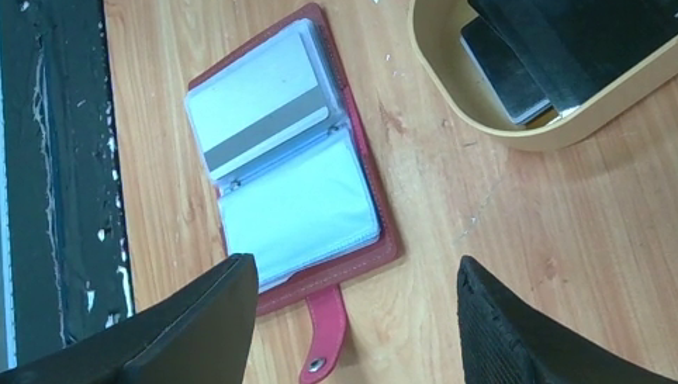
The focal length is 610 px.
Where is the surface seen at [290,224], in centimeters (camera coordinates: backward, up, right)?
(-33.0, -1.7, -2.6)

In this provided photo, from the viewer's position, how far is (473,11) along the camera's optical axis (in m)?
0.289

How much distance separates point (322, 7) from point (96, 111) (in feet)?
0.645

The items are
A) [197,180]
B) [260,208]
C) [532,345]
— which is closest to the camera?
[532,345]

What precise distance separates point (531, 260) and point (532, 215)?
0.021 meters

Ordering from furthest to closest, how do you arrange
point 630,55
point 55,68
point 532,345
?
point 55,68 > point 630,55 > point 532,345

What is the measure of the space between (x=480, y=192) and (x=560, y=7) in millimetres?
91

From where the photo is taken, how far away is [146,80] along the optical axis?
427 millimetres

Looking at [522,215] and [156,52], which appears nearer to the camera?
[522,215]

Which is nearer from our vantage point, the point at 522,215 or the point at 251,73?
the point at 522,215

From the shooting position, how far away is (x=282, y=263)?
1.071 ft

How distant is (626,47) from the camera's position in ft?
0.806

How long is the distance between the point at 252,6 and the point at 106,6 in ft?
0.473

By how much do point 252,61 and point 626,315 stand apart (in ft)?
0.786

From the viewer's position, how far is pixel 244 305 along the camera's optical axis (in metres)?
0.135

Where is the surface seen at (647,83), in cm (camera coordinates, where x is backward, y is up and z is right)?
(-23.6, 4.4, 12.5)

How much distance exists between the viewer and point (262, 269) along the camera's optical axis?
0.334 m

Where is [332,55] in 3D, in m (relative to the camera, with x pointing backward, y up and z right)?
(-0.343, 0.077, -0.003)

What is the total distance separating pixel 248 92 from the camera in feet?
1.158

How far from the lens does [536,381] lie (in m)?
0.074

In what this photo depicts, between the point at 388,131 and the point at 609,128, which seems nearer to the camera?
the point at 609,128

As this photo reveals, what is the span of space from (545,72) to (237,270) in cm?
18.5

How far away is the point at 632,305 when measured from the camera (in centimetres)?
24.8
